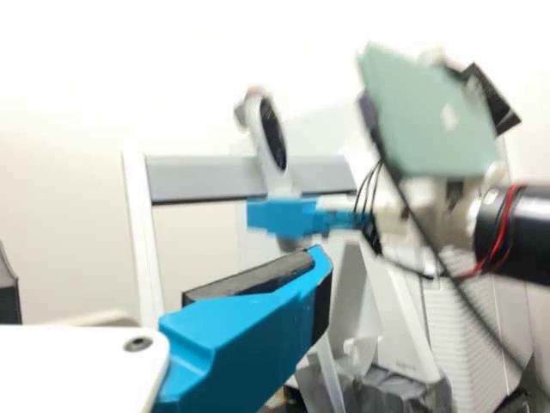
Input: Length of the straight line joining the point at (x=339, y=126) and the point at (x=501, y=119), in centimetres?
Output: 18.9cm
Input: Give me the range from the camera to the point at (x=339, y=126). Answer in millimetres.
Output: 517mm
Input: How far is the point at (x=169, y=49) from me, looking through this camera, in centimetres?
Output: 123.7cm
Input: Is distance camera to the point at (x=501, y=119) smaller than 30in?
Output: yes
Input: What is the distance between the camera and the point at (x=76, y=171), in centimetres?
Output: 114.4cm
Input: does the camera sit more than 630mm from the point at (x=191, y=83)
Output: yes
